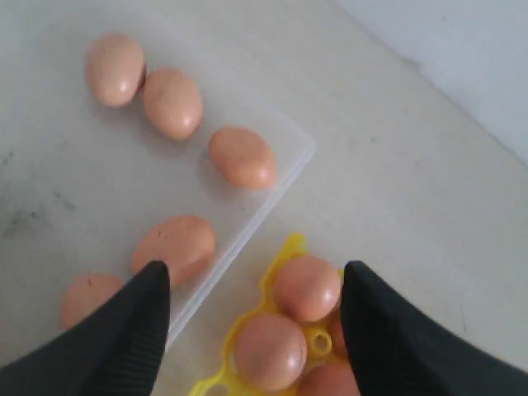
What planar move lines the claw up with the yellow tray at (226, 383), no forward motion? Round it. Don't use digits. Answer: left by two centimetres / down by thirteen centimetres
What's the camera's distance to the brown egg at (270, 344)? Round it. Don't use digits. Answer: twenty-three centimetres
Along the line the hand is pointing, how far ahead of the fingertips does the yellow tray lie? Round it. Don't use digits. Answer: nine centimetres
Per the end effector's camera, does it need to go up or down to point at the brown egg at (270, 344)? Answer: down
